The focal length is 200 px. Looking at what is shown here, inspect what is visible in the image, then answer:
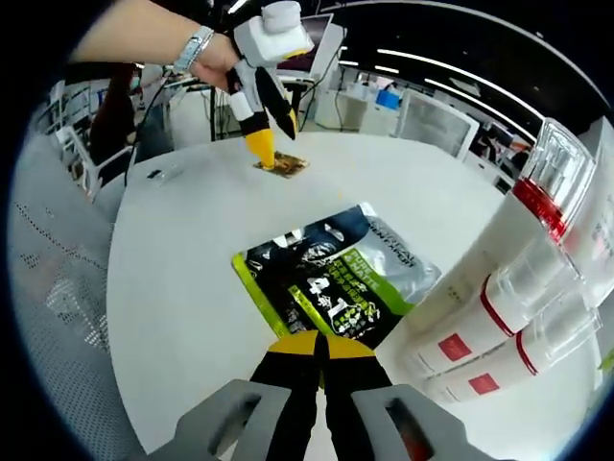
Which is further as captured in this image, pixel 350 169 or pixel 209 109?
pixel 209 109

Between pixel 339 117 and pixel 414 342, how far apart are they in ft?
10.912

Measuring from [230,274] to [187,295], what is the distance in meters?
0.038

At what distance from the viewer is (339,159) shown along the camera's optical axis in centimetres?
33.4

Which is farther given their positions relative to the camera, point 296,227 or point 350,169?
point 350,169

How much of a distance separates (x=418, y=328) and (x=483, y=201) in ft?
1.666

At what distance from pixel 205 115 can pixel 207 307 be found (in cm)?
158.6

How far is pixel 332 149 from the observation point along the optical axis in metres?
0.371

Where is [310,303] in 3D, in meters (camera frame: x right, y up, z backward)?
(-0.007, -0.043, -0.133)

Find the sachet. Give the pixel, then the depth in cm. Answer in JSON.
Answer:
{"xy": [282, 164], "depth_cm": 28.1}

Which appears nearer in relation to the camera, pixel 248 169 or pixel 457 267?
pixel 457 267

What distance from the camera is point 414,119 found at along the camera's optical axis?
90.2 cm

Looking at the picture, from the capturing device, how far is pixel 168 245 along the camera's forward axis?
14.2cm

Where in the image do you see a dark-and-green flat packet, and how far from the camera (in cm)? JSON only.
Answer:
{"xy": [336, 279], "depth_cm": 15.2}

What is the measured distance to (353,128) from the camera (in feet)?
9.340

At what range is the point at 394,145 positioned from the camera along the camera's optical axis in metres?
0.535

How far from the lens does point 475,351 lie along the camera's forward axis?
62 mm

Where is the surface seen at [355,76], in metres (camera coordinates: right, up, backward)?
(0.781, 3.663, -3.387)

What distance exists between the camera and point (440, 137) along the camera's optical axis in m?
0.866
